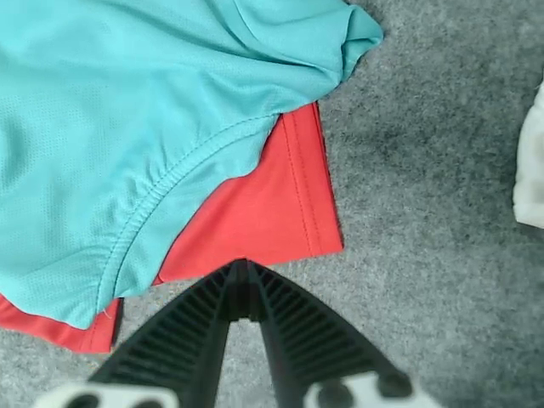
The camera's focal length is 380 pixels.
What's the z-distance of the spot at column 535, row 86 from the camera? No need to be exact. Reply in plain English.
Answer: Relative to the camera, the spot at column 535, row 86 sits at a depth of 0.19 m.
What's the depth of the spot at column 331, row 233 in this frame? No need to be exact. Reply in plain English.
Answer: The distance from the camera to the spot at column 331, row 233 is 0.21 m.
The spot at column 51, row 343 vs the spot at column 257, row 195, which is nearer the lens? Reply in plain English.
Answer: Of the spot at column 51, row 343 and the spot at column 257, row 195, the shallower in depth is the spot at column 257, row 195.
